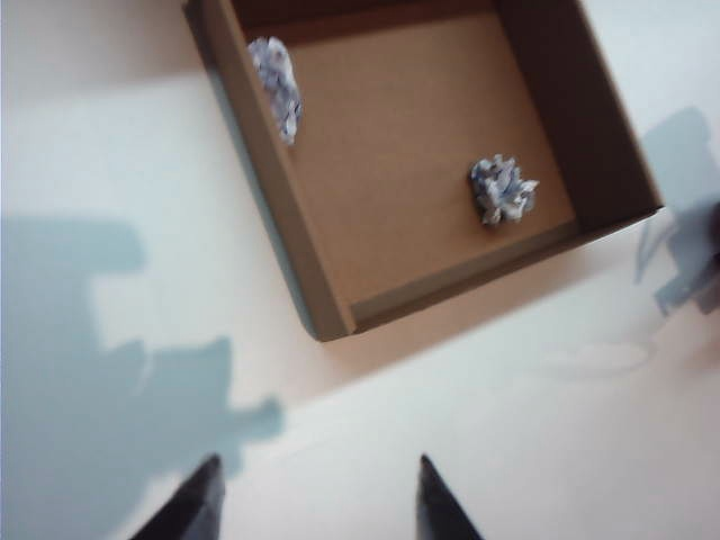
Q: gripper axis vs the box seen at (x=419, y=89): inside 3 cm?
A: No.
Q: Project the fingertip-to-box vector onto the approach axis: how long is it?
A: About 28.2 cm.
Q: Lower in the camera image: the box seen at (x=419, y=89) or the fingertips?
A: The fingertips.
